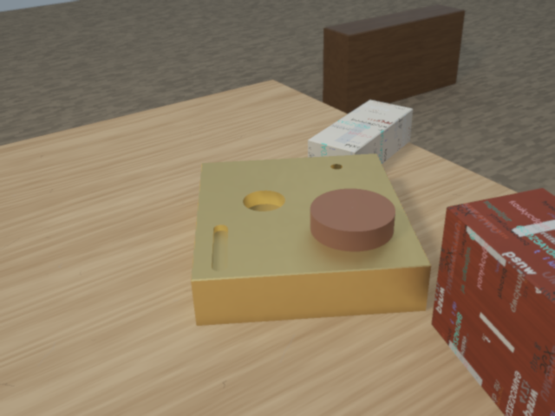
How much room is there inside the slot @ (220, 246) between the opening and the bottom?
Approximately 4 millimetres

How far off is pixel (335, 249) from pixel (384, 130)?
Approximately 171 millimetres

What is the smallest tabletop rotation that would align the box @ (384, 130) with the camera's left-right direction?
Approximately 55 degrees

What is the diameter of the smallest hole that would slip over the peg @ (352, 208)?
Approximately 48 millimetres

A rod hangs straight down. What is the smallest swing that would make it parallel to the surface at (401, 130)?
Approximately 0 degrees

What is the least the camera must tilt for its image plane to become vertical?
Approximately 30 degrees

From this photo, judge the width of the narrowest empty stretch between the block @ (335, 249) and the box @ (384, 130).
Approximately 5 millimetres

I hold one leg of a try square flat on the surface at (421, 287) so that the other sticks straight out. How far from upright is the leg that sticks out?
Approximately 90 degrees

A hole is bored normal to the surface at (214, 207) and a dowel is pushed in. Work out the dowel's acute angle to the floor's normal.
Approximately 0 degrees

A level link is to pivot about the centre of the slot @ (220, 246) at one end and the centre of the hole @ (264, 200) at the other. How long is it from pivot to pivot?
Approximately 56 millimetres

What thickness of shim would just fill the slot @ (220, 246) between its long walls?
Approximately 8 millimetres

